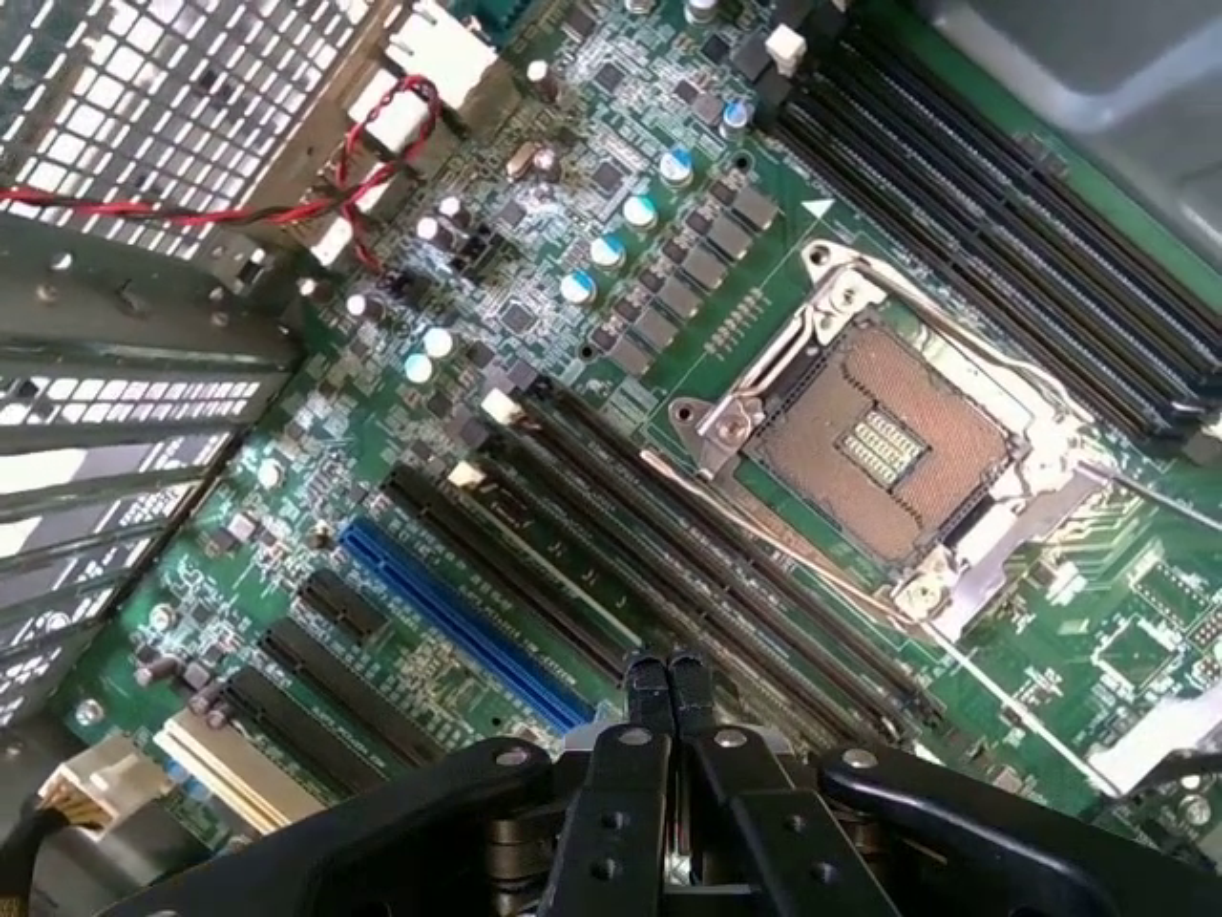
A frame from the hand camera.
Input: Ignore everything else; how wide is the empty processor socket? Report lengths in m.
Output: Around 0.059 metres
